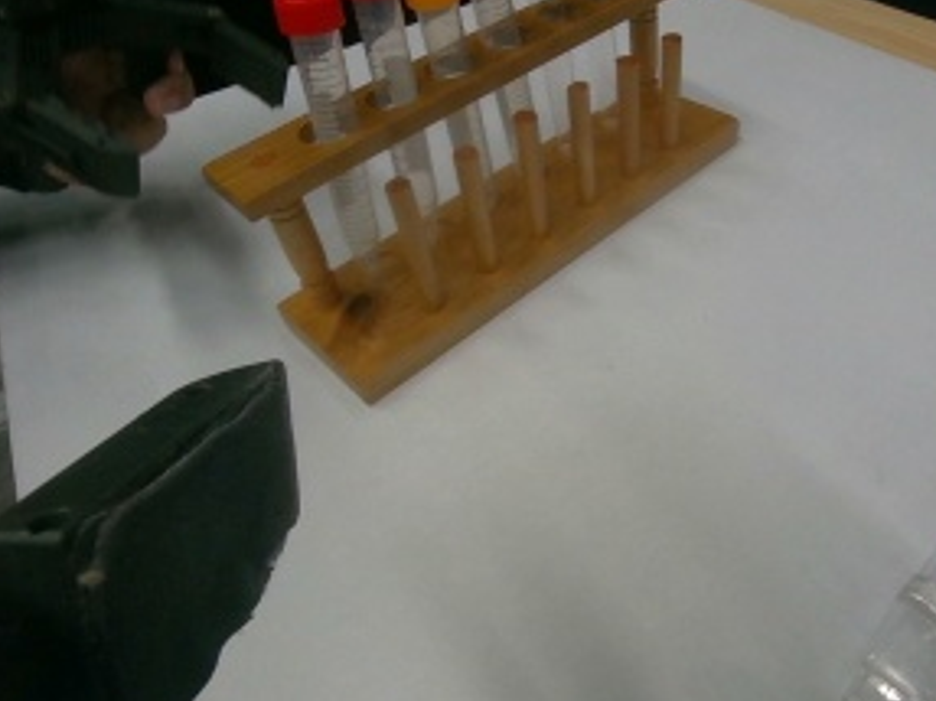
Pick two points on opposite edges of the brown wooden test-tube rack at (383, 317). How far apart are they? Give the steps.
Physical span ≈ 19.2 cm
Opposite edges: (300, 277), (680, 74)
Span in pixels = sqrt((680 - 300)^2 + (277 - 74)^2) = 431 px
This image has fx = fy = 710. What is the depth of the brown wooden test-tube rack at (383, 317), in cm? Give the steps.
Distance from the camera = focal length * physical span / span in pixels = 710 * 19.2 / 431 = 31.6 cm
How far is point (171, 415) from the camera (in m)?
0.07
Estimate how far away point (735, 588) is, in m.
0.21
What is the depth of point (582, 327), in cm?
29.8
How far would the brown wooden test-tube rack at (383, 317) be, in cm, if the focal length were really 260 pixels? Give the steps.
Distance from the camera = focal length * physical span / span in pixels = 260 * 19.2 / 431 = 11.6 cm
